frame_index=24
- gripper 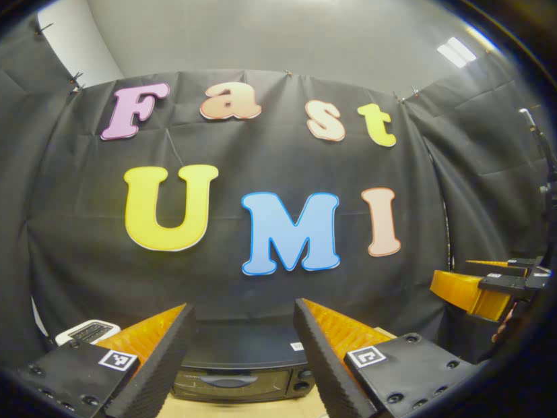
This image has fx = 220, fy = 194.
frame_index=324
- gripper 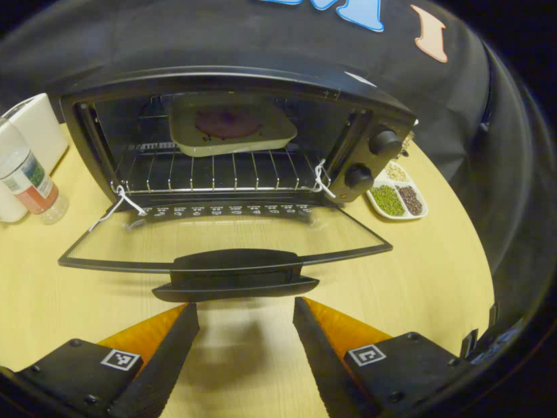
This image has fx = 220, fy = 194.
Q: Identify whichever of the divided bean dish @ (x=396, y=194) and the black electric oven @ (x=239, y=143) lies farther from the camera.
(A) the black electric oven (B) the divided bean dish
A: (B) the divided bean dish
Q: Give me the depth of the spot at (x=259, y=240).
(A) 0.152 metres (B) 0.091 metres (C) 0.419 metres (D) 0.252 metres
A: (D) 0.252 metres
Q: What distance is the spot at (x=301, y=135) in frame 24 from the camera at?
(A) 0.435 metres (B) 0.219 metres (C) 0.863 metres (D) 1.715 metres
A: (C) 0.863 metres
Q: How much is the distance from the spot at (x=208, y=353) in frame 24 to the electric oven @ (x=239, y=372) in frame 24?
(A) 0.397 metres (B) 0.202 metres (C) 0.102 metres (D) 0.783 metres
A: (C) 0.102 metres
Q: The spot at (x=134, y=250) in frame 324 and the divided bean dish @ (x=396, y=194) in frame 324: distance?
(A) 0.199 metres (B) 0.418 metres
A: (B) 0.418 metres
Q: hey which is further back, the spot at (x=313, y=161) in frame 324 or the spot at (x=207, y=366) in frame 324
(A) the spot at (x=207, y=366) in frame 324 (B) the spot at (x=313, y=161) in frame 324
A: (B) the spot at (x=313, y=161) in frame 324
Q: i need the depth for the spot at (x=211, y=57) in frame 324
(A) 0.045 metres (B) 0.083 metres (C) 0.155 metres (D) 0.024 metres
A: (C) 0.155 metres
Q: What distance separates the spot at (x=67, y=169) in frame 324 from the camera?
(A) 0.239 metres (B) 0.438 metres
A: (A) 0.239 metres
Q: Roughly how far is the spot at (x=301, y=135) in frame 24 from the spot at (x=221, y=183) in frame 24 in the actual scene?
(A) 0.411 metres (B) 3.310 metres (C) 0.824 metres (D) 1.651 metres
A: (A) 0.411 metres
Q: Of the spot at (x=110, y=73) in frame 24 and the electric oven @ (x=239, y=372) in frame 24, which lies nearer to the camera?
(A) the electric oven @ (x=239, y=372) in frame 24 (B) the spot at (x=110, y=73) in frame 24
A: (A) the electric oven @ (x=239, y=372) in frame 24
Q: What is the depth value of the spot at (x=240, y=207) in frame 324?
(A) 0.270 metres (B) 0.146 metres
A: (A) 0.270 metres
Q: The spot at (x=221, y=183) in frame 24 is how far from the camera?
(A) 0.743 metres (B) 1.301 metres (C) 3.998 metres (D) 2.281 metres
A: (A) 0.743 metres
